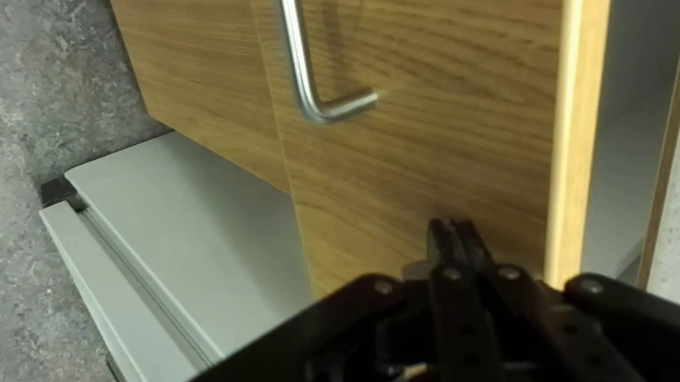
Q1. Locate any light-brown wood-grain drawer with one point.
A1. [436, 153]

